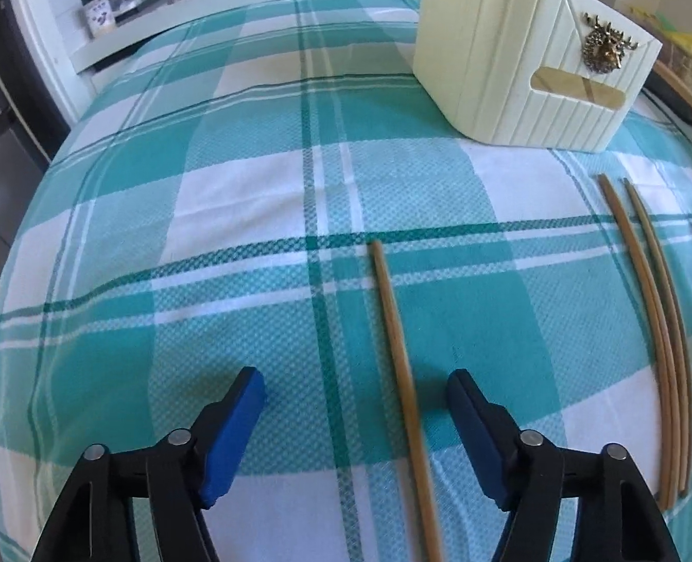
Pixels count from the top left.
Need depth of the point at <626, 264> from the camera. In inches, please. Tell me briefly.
Looking through the camera, the point at <626, 264> is about 5.5 in away.
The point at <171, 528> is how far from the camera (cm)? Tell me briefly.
In this image, the depth of the point at <171, 528> is roughly 4.2 cm.
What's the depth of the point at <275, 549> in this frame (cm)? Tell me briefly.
The z-distance from the camera to the point at <275, 549> is 8.5 cm.
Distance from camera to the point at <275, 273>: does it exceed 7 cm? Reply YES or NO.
YES
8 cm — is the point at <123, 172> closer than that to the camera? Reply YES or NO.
NO
